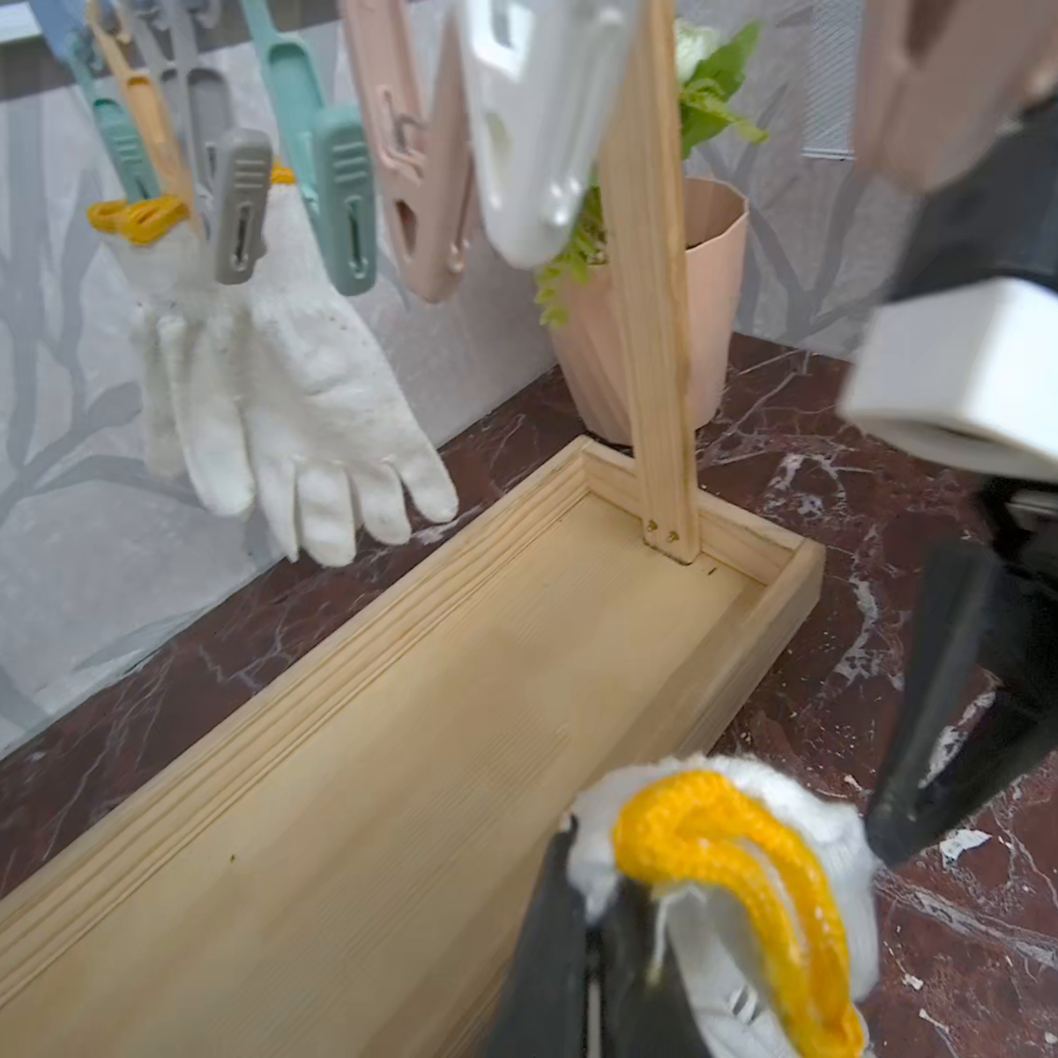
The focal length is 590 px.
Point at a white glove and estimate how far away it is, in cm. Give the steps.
Pixel: (332, 428)
Opposite edges: (242, 416), (378, 343)
Size in pixels = sqrt((378 - 242)**2 + (416 - 343)**2) = 154 px
Actual size ~ 7.4 cm
Distance = focal length * actual size / size in pixels = 590 * 7.4 / 154 = 28.4 cm
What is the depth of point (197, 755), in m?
0.366
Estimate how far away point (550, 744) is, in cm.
38.8
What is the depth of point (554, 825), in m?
0.350
